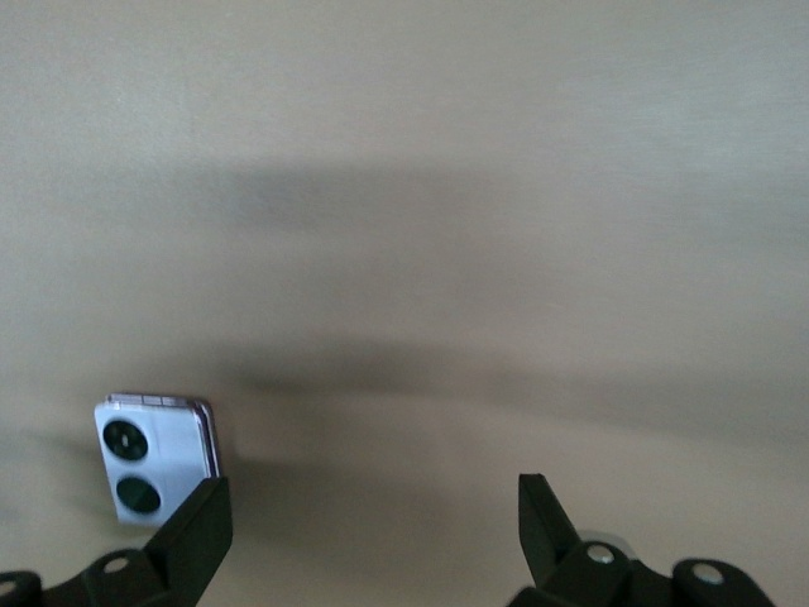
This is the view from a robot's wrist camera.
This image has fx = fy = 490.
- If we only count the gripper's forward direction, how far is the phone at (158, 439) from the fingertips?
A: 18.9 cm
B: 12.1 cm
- B
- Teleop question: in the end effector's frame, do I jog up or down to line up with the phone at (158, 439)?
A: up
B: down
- B
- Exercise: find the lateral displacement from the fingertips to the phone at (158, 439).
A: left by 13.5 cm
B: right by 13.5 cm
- A
